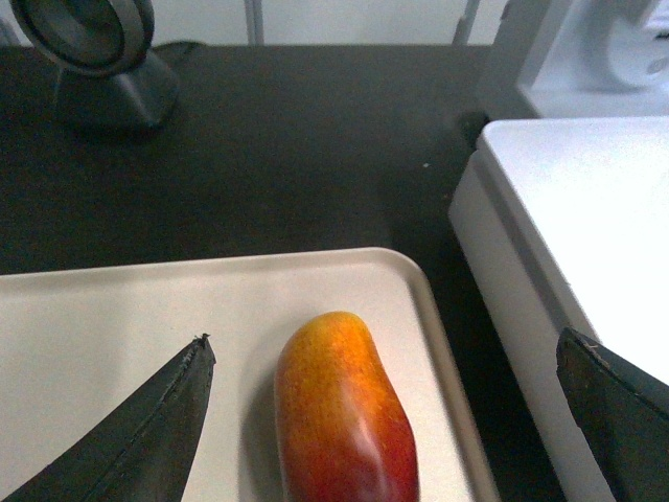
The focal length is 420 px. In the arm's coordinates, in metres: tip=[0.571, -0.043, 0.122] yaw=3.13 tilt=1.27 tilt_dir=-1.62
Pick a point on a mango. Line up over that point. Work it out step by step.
Mango: at (344, 413)
Spot straight below the gripper: (352, 461)
Error right in the picture ≈ -0.003 m
Error up in the picture ≈ 0.018 m
Picture right, in the arm's axes = (cos(yaw), sin(yaw)) = (cos(3.13), sin(3.13)) = (-1.000, 0.012)
Picture up, in the arm's axes = (-sin(yaw), cos(yaw)) = (-0.012, -1.000)
Move = error right × picture right + error up × picture up = -0.003 × (-1.000, 0.012) + 0.018 × (-0.012, -1.000) = (0.003, -0.018) m
Target = tip + move = (0.571, -0.043) + (0.003, -0.018) = (0.574, -0.061) m
Distance to move = √(0.003² + (-0.018)²) = 0.018 m
Already lined up (within 0.02 m)? 0.018 < 0.02, so yes
